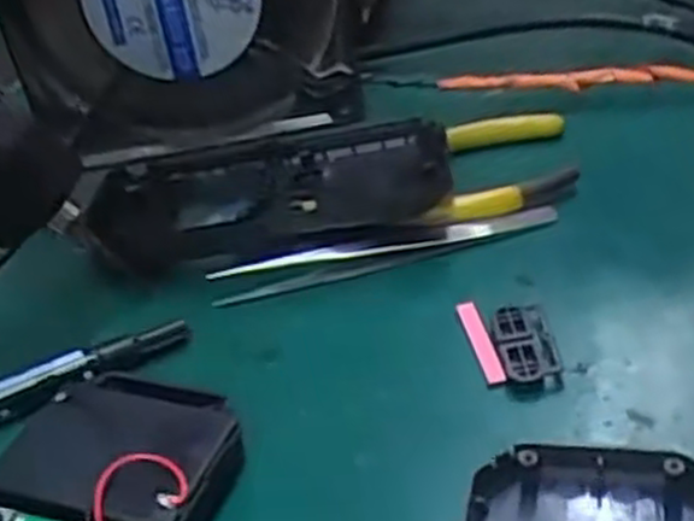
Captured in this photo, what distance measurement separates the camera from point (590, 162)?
32.0 centimetres

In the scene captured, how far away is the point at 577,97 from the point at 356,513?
18.6cm

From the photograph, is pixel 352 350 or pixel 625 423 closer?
pixel 625 423

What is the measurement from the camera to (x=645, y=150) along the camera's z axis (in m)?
0.323

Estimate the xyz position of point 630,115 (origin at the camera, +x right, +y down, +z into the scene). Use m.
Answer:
(0.102, -0.052, 0.331)

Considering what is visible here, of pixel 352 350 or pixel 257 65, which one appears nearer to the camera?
pixel 352 350

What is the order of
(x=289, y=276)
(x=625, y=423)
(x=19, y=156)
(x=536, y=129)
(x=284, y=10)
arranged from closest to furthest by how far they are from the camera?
(x=625, y=423) → (x=19, y=156) → (x=289, y=276) → (x=536, y=129) → (x=284, y=10)

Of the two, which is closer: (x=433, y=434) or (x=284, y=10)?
(x=433, y=434)

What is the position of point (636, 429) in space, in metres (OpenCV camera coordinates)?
(0.068, 0.040, 0.218)

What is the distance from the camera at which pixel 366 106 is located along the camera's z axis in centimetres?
35.5

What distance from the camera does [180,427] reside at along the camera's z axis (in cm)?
22.3

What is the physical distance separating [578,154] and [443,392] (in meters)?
0.123

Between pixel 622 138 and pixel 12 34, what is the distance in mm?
215

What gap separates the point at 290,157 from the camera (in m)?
0.321

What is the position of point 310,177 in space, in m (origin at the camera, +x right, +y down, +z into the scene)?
(-0.012, -0.027, 0.310)

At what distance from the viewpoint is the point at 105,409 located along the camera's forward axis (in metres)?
0.230

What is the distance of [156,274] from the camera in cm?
28.5

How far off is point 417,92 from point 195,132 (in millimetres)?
86

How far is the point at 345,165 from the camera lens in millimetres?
316

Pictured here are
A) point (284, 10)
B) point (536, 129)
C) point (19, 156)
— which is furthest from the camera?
point (284, 10)

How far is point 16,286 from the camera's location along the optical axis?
0.299 metres

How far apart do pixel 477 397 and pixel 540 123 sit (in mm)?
127
